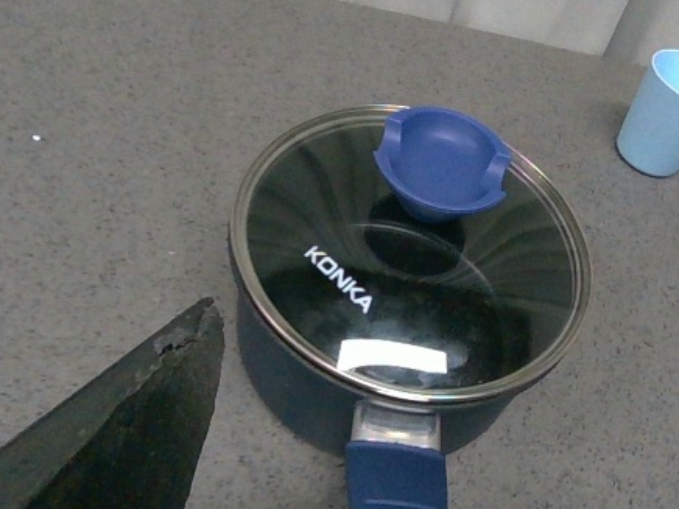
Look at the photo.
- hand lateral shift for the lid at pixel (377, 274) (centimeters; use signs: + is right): -2.7
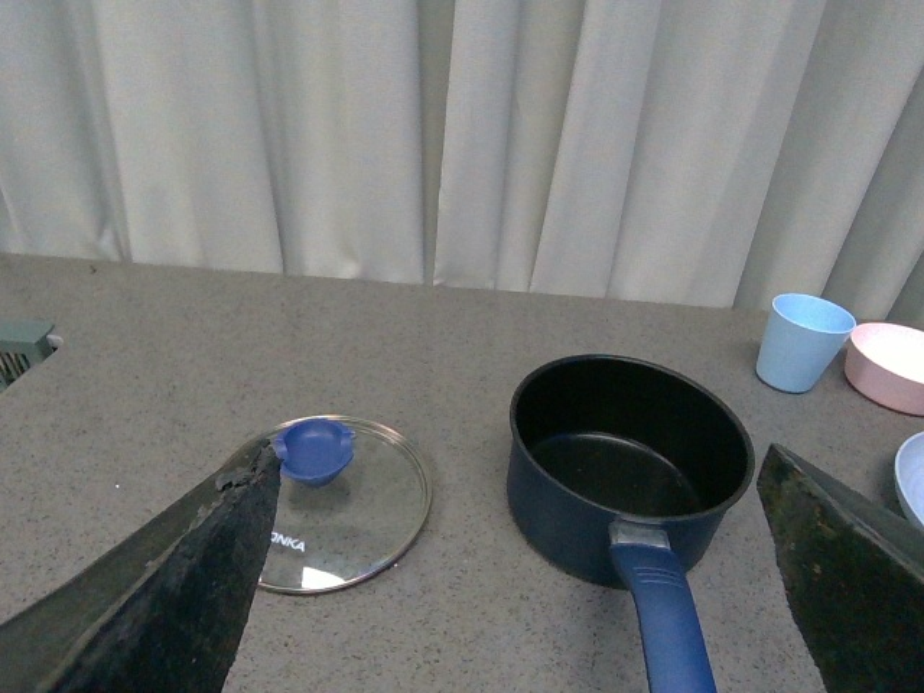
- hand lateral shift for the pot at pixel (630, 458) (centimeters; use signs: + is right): 13.1
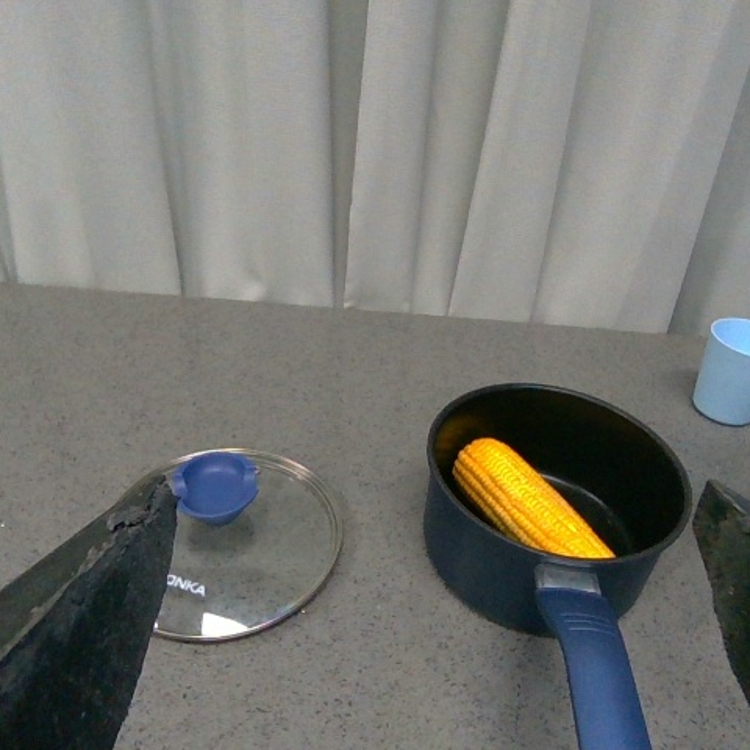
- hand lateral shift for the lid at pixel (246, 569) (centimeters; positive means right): -9.4
